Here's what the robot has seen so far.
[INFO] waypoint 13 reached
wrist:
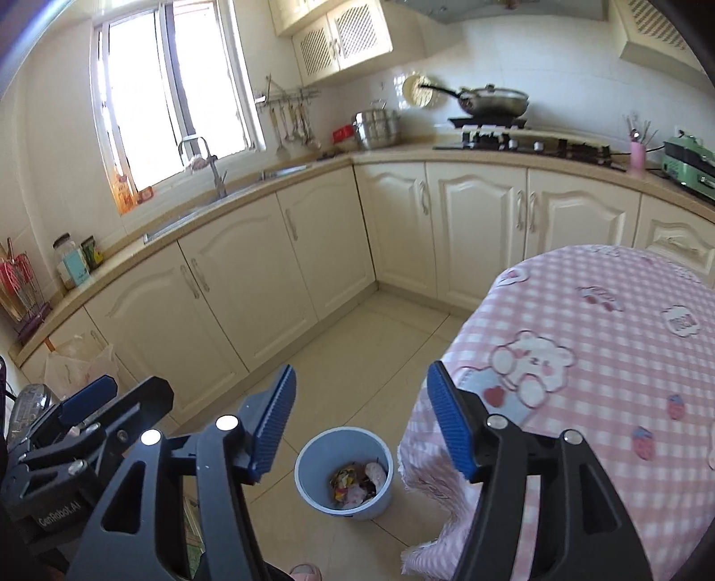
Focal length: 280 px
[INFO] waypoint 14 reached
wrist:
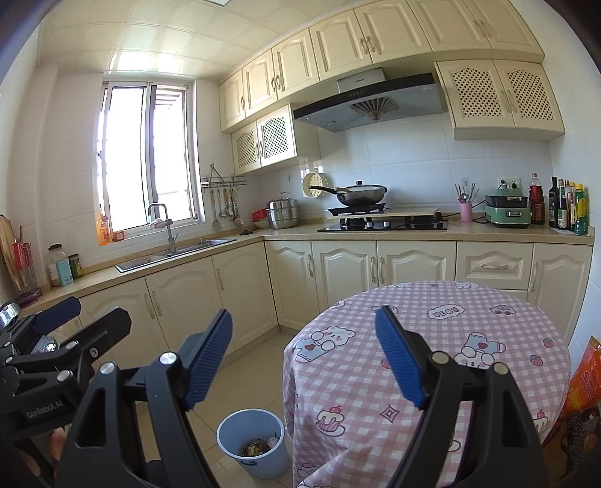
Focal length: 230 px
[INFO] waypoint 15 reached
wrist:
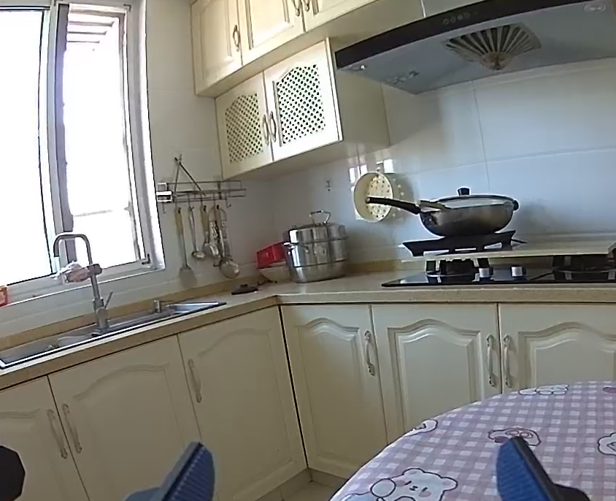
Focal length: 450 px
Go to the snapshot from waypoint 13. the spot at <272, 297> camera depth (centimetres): 114.6
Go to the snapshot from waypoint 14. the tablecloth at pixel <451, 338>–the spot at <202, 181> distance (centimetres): 200.5
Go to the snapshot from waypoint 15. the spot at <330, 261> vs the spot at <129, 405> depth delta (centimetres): 75.8
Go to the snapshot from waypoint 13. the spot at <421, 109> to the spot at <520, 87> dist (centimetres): 63.3
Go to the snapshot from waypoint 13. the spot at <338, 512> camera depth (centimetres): 48.1
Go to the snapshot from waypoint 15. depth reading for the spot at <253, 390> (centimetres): 151.5
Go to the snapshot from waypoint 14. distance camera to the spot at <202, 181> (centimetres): 180.5
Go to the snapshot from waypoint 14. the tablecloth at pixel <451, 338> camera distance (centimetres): 35.3
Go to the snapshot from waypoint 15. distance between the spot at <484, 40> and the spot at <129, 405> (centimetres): 155.0
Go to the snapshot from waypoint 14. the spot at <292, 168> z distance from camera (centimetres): 204.0
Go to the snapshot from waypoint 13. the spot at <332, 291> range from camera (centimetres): 139.2
